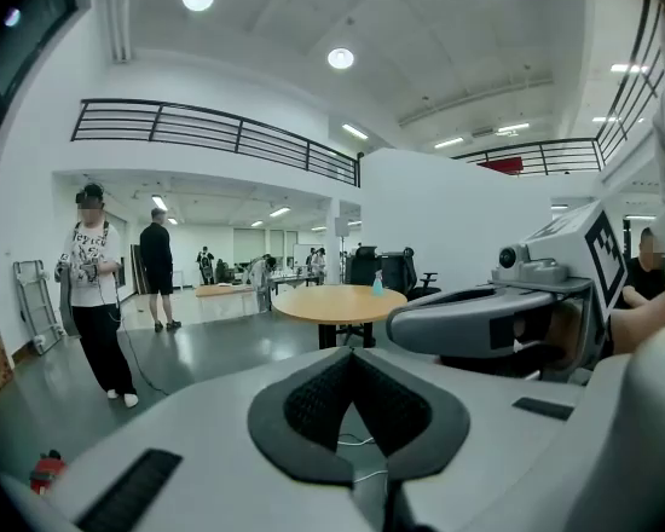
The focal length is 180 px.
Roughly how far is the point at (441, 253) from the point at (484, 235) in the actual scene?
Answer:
Approximately 2.7 feet.
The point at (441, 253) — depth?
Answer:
Approximately 9.8 feet.
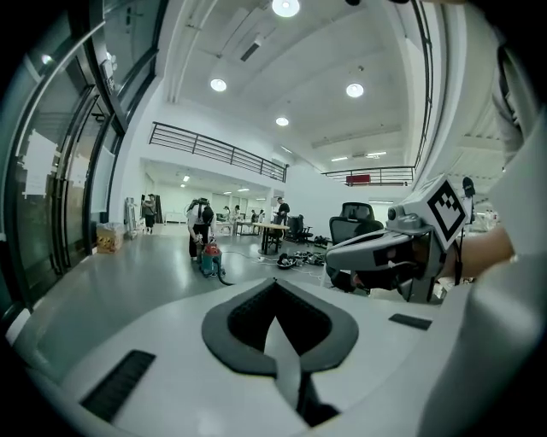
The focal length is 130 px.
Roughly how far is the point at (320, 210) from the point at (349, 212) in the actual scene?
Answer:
Approximately 13.8 feet.
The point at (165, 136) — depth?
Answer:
Approximately 10.2 feet.
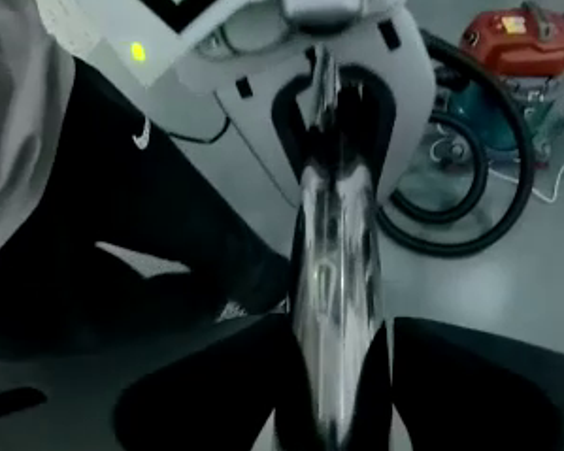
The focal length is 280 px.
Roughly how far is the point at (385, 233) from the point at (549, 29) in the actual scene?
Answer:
Approximately 2.4 feet.
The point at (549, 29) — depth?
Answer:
Approximately 1.3 feet.
